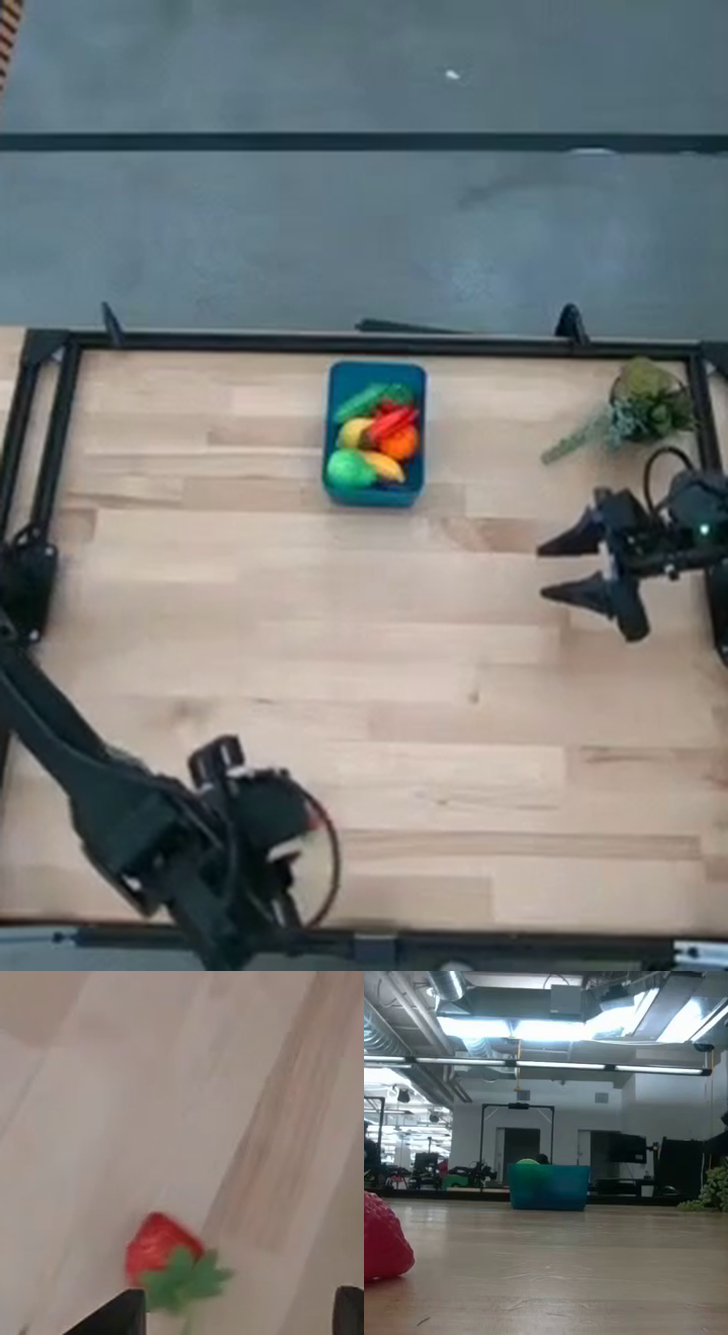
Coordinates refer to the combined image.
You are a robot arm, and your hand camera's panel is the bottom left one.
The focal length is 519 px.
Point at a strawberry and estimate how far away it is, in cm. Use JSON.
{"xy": [161, 1254], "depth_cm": 17.5}
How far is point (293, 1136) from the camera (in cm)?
21.6
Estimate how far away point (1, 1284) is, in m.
0.192
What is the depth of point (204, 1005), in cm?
22.6
